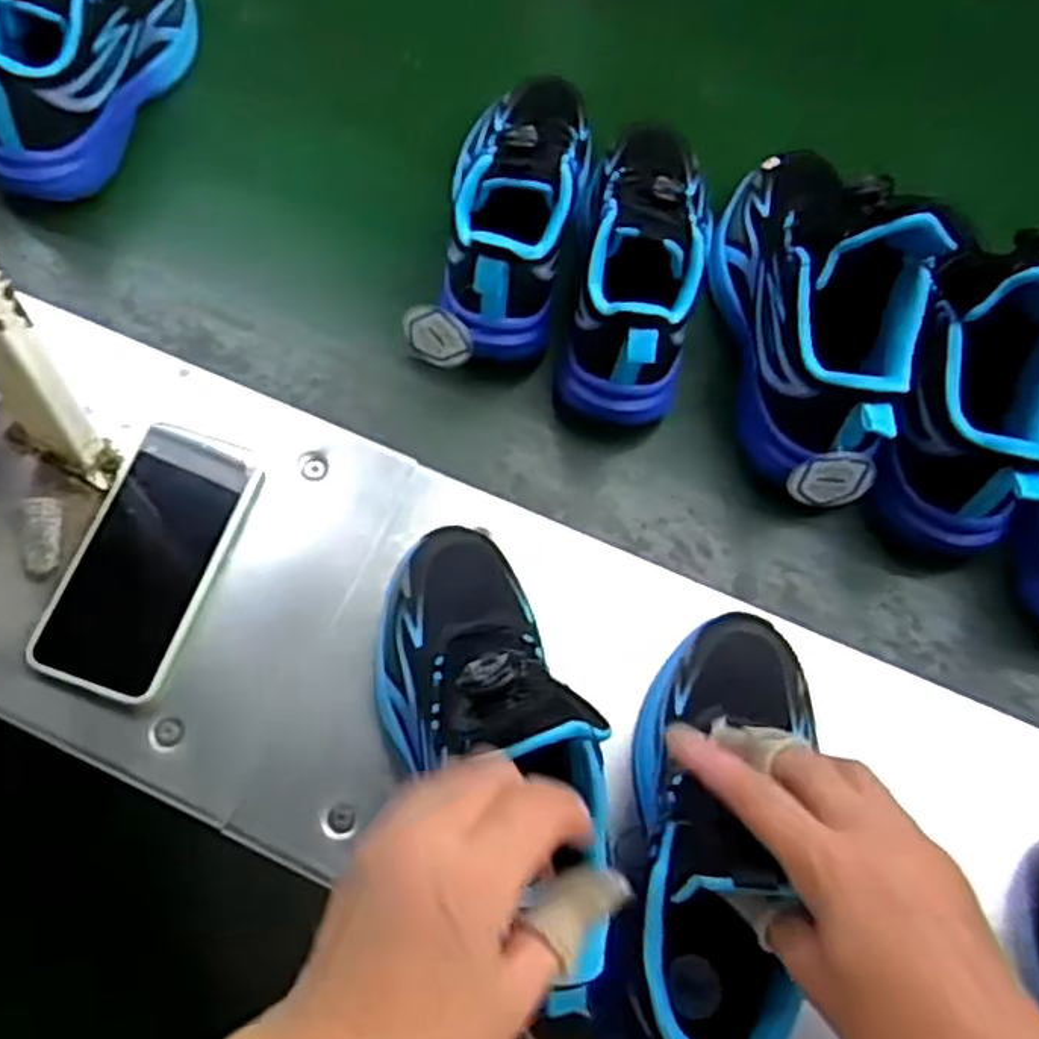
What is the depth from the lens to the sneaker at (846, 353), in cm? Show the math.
Edges: (874, 176), (770, 486)
Actual span parallel to the image plane ≈ 19.7 cm
Span in the image = sqrt((874 - 770)^2 + (486 - 176)^2) = 327 px
Focal length ≈ 950 px
Depth = focal length * actual span / span in the image = 950 * 19.7 / 327 = 57.2 cm
